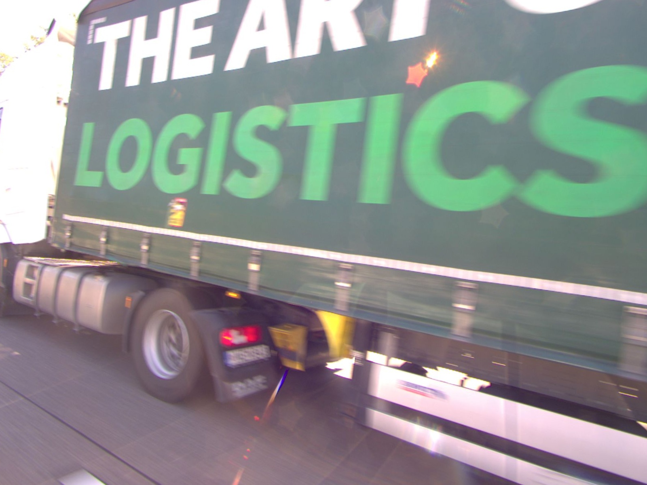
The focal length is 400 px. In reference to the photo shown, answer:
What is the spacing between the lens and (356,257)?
2.53 metres

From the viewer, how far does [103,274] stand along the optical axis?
4.53 m

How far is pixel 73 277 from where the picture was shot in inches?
180

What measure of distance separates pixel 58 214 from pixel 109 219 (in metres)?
1.15

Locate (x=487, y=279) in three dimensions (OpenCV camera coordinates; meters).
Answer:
(0.87, 0.19, 2.09)

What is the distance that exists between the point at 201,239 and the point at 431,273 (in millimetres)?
1894

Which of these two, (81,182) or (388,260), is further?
(81,182)

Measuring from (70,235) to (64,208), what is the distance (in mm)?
329

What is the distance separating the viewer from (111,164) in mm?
4165

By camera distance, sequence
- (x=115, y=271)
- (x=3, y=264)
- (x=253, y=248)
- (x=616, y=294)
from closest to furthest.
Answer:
(x=616, y=294) < (x=253, y=248) < (x=115, y=271) < (x=3, y=264)

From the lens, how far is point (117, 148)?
4.15m

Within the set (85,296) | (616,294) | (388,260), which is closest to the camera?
(616,294)

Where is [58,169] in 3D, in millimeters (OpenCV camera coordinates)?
(-2988, -785, 4609)

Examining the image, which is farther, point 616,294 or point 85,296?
point 85,296

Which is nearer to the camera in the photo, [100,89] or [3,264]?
[100,89]

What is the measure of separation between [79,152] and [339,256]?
360 cm

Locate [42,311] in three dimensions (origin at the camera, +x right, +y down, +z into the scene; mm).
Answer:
(-3338, 790, 4811)

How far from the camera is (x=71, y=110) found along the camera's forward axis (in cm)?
476

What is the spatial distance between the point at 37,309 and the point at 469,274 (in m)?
5.03

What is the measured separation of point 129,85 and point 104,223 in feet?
4.50

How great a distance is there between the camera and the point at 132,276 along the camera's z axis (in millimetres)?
4710

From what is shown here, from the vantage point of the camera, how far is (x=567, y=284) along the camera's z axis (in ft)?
6.26

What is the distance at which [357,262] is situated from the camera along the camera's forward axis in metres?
2.55
